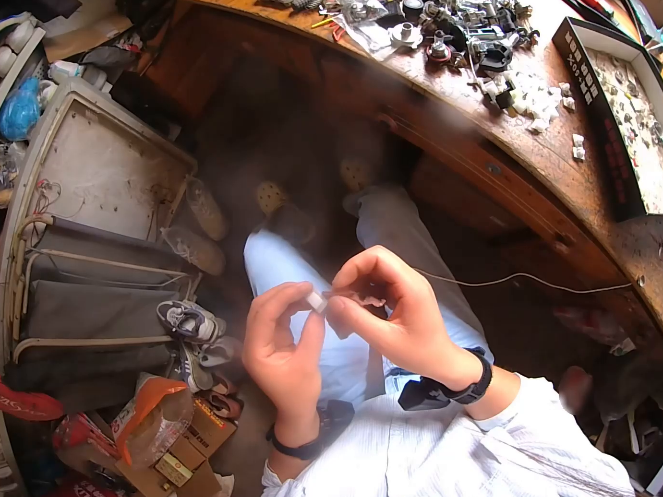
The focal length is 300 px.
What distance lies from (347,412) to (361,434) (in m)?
0.036

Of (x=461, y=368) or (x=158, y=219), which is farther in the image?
(x=158, y=219)

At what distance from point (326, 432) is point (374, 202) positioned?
1.304ft

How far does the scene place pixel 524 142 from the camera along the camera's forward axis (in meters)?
0.282

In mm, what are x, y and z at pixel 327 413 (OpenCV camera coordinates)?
(-6, 207, 330)

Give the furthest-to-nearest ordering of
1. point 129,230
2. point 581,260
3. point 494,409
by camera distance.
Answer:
point 129,230 > point 581,260 > point 494,409

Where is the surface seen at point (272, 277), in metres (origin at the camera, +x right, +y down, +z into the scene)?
(-0.112, 0.055, 0.549)

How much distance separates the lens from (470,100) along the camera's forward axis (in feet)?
0.968

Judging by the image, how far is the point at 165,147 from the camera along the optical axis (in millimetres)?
926

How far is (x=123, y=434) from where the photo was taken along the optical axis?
0.607 m

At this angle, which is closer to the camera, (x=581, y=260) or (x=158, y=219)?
(x=581, y=260)

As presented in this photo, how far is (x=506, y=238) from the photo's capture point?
78.2cm

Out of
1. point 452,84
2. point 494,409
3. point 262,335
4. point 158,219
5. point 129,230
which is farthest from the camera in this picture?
point 158,219

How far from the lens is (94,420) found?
0.771 metres

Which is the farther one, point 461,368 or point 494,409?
point 494,409

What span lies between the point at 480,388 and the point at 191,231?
3.574ft

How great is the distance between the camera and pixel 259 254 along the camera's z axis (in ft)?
1.854

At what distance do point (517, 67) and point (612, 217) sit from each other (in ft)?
0.789

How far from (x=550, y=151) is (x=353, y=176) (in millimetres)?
787

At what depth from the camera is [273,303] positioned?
23.7 centimetres

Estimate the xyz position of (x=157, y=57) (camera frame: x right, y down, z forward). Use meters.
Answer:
(-0.619, -0.665, 0.751)

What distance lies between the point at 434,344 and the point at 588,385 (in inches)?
54.52

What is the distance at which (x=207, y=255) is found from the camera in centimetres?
109.0
